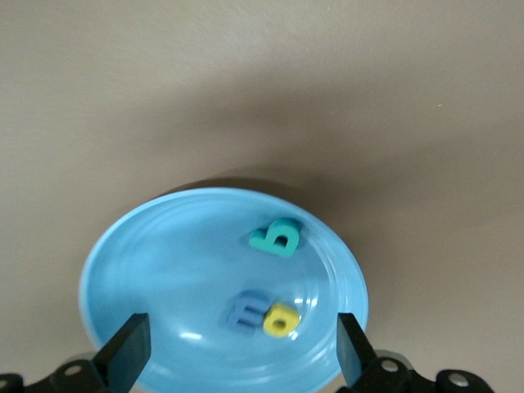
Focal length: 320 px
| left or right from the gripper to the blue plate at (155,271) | Left. |
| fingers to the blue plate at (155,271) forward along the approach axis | 65 millimetres. |
